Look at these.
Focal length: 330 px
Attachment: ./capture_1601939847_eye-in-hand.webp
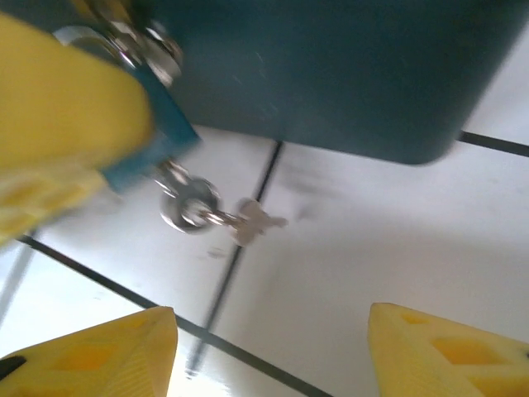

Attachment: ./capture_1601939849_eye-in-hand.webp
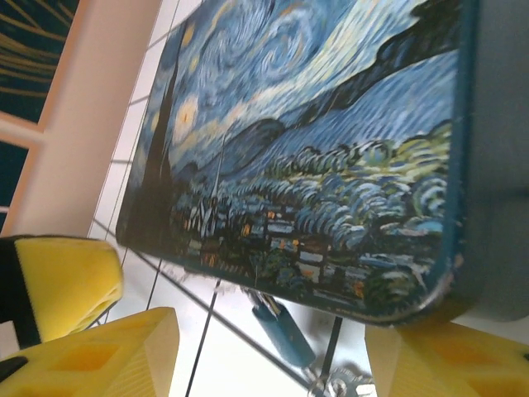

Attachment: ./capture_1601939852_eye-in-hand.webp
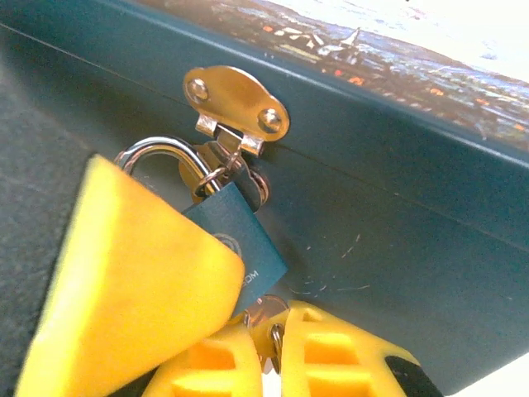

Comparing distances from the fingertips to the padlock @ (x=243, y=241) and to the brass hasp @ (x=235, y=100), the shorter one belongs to the padlock.
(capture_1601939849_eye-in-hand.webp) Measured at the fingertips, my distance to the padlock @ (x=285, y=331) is 5 cm.
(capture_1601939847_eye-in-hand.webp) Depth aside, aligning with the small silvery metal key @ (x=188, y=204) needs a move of 2 cm to the left and 3 cm up.
